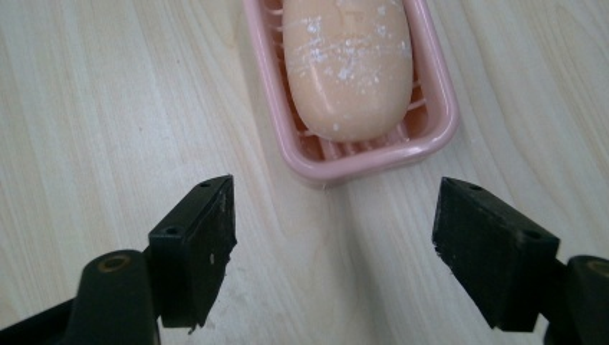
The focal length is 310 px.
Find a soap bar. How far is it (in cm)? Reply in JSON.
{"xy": [348, 49], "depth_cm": 13.4}
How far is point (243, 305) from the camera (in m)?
0.168
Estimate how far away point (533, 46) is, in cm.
17.6
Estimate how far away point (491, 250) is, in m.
0.072
